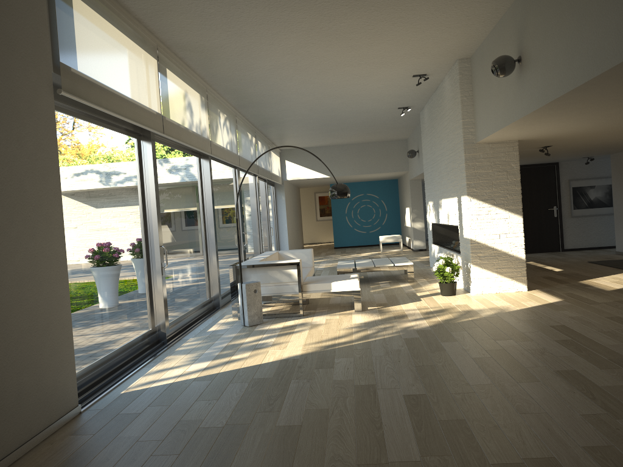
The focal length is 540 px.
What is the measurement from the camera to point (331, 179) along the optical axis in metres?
15.9

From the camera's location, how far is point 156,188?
5.42m

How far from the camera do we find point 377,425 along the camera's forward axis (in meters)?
2.95

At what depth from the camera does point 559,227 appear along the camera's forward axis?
38.7 ft

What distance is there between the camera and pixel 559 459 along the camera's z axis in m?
2.42

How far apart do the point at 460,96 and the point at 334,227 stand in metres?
11.5

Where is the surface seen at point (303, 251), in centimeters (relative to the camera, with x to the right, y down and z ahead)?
(-12, 39, 838)

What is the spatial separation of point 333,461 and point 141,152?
3849 mm

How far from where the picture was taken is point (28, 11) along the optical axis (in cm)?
323

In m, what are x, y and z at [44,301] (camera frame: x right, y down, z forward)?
(-1.58, 0.45, 3.19)

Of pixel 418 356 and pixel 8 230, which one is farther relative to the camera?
pixel 418 356

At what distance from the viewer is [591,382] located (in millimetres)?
3392

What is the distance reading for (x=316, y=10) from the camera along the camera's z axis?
4948 mm

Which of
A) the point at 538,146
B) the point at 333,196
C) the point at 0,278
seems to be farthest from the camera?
the point at 538,146

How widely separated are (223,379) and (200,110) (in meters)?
3.96

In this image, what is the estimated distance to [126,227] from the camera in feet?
16.3

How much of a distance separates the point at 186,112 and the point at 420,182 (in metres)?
9.46

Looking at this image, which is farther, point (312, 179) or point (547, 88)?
point (312, 179)

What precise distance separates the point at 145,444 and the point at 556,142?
679 centimetres

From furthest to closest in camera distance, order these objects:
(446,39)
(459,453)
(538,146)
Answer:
(538,146) > (446,39) > (459,453)

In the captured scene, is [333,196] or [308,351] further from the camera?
[333,196]

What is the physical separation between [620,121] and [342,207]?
12.6m

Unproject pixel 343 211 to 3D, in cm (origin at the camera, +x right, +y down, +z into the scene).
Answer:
(108, -52, 1823)
